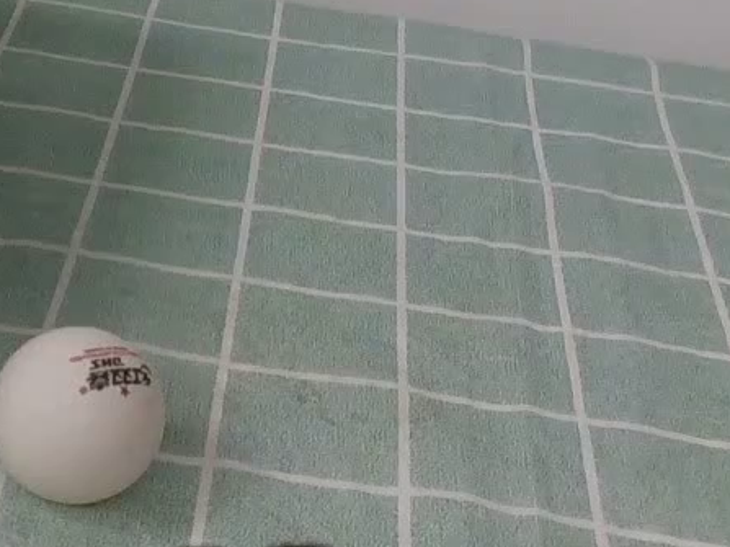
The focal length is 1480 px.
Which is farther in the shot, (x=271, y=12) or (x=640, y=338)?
(x=271, y=12)

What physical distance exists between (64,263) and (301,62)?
6.47 inches

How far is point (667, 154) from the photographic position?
0.54 metres

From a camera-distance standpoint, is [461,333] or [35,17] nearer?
[461,333]

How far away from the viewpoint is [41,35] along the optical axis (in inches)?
20.96

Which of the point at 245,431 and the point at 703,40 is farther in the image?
the point at 703,40

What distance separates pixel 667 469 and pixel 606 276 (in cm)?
8.8

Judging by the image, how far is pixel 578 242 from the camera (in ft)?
1.58

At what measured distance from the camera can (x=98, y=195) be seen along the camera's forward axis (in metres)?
0.45

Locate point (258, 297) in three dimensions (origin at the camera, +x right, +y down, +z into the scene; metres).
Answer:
(-0.030, 0.007, 0.424)

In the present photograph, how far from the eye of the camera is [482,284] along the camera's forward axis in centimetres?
45.1

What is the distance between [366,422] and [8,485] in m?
0.10

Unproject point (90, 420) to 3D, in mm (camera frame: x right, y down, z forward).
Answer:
(-60, 32, 318)

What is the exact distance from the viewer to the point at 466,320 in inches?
17.10

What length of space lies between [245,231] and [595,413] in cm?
11.8

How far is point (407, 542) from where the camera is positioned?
35.3 cm

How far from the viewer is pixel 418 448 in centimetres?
38.0

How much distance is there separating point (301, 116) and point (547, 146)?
8.8 centimetres

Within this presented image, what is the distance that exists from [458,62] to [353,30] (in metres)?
0.04

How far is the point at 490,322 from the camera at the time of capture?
43.5 cm

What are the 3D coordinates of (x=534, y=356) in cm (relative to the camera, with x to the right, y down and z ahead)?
(4.7, 2.4, 42.5)
